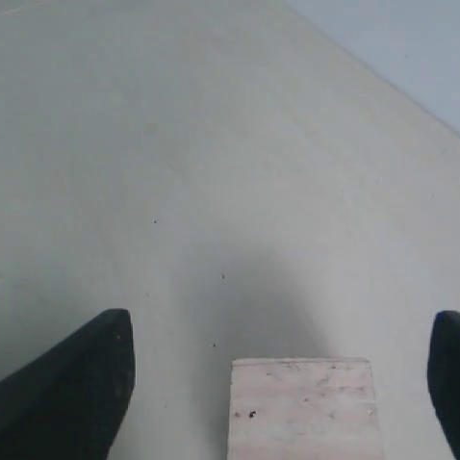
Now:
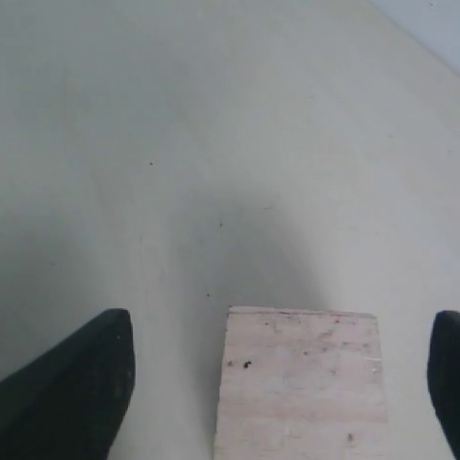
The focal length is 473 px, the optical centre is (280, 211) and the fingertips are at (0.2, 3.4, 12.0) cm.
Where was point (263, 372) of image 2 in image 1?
[267, 421]
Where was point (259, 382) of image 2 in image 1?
[264, 430]
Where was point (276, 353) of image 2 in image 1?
[278, 402]
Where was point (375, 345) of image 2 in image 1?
[370, 388]
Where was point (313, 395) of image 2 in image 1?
[315, 439]
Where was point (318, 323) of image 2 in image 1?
[315, 370]
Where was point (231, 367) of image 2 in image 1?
[237, 417]
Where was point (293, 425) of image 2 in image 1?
out of view
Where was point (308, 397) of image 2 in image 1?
[310, 442]
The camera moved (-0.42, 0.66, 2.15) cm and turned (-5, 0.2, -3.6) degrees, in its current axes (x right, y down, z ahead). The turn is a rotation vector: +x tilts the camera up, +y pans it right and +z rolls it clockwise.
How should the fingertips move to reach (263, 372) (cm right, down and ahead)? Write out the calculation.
In image 1: (267, 421)
Lens distortion: small
With the camera's turn undone = (267, 421) rotated by (5, -0.2, 3.6) degrees = (254, 372)
Shift in x = 254 - 263 = -9 px, too small to triangulate
Depth ~ 17.7 cm
Right of the camera = (x - centre x) * depth / focal length = (263 - 280) * 17.7 / 473 = -0.6 cm
Down from the camera = (y - centre y) * depth / focal length = (372 - 211) * 17.7 / 473 = 6.0 cm
From the fingertips = (right, down, depth) - fingertips = (-0.6, 6.0, 17.7) - (0.2, 3.4, 12.0) = (-0.8, 2.6, 5.7) cm
Between the fingers? no
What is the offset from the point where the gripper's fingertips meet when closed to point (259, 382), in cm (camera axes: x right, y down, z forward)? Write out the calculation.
In image 1: (264, 430)
Lens distortion: small
With the camera's turn undone = (264, 430) rotated by (5, -0.2, 3.6) degrees = (251, 380)
Shift in x = 251 - 259 = -8 px, too small to triangulate
Depth ~ 17.5 cm
Right of the camera = (x - centre x) * depth / focal length = (259 - 280) * 17.5 / 473 = -0.8 cm
Down from the camera = (y - centre y) * depth / focal length = (382 - 211) * 17.5 / 473 = 6.3 cm
From the fingertips = (right, down, depth) - fingertips = (-0.8, 6.3, 17.5) - (0.2, 3.4, 12.0) = (-1.0, 2.9, 5.5) cm
Between the fingers? no
